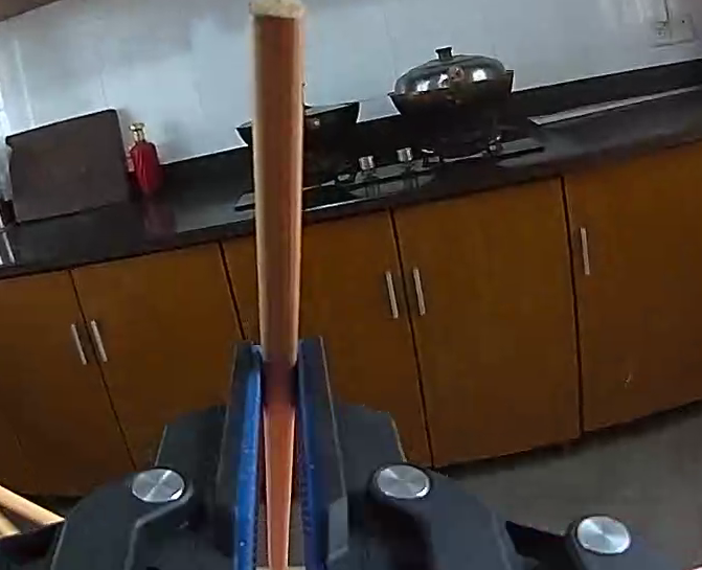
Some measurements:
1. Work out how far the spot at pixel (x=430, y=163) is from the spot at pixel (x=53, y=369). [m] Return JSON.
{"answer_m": 1.05}
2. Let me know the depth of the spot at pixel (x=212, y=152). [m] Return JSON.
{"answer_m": 1.88}
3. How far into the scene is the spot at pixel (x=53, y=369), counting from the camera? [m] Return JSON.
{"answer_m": 1.50}
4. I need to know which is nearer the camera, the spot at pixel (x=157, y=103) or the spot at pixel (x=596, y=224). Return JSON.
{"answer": "spot at pixel (x=596, y=224)"}
